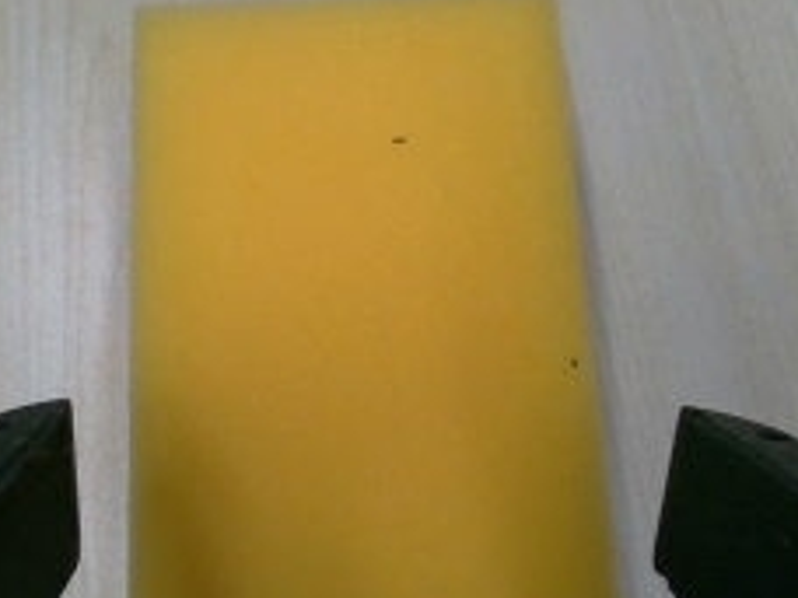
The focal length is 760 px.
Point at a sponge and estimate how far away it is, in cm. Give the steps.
Pixel: (369, 340)
Edges: (135, 355), (590, 337)
Size in pixels = sqrt((590 - 135)^2 + (355 - 337)^2) = 455 px
Real size: about 6.8 cm
Depth = focal length * real size / size in pixels = 760 * 6.8 / 455 = 11.4 cm
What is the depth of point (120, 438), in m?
0.151
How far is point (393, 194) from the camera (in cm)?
11.7
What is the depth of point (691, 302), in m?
0.147
